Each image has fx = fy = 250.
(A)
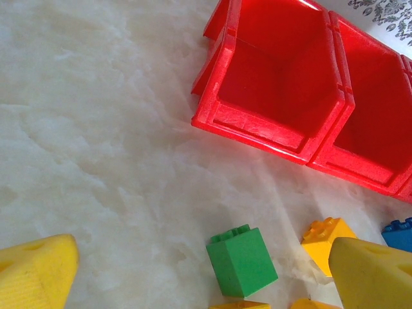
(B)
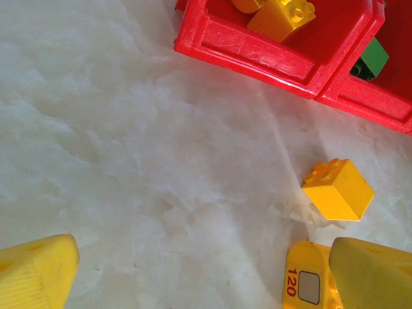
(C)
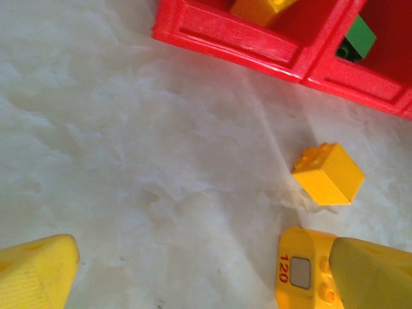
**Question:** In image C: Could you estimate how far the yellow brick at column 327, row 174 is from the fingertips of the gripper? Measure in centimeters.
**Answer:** roughly 13.5 cm

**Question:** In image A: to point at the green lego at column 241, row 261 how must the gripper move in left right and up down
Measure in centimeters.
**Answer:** Jog 2.6 cm right and 6.8 cm down.

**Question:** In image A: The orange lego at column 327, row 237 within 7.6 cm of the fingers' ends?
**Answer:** No

